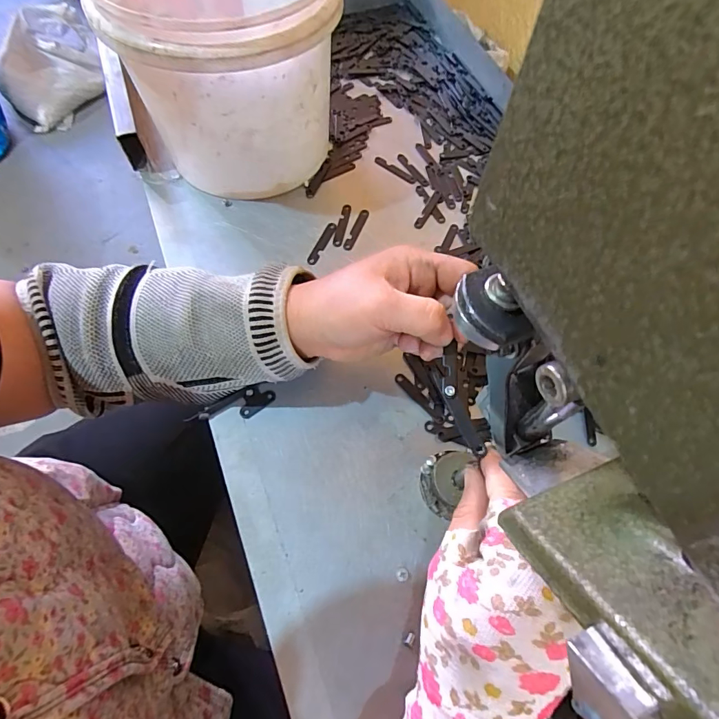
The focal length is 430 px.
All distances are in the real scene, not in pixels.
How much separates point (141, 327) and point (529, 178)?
27.2 cm

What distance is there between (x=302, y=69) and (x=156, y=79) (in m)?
0.108

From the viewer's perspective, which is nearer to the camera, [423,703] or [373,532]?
[423,703]

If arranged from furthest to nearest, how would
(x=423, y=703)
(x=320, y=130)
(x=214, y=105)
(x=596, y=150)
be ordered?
(x=320, y=130), (x=214, y=105), (x=423, y=703), (x=596, y=150)

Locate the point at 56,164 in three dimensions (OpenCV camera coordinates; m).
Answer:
(-1.033, -0.666, 1.502)

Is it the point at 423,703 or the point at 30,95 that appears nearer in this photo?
the point at 423,703

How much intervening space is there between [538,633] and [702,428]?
14.5 cm

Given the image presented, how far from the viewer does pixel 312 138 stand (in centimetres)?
40.8

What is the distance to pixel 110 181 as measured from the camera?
1499 millimetres

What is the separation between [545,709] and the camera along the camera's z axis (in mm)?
183

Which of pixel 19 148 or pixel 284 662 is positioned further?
pixel 19 148

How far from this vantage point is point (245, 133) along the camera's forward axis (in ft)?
1.186

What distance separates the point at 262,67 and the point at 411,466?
307 mm

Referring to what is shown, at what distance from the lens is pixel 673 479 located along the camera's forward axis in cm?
7.1

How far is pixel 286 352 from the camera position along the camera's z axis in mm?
275

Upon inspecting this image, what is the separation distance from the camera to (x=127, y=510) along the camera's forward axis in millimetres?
416

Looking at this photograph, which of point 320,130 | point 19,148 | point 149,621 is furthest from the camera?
point 19,148

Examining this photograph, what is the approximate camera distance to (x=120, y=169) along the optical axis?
4.902ft

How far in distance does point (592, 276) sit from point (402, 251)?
19.5cm

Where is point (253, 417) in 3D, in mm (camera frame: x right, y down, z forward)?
(-80, 44, 327)

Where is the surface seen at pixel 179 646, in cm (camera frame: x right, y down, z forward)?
(-14.4, 22.9, 34.7)

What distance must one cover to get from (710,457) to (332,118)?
513 millimetres

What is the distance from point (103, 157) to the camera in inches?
58.99
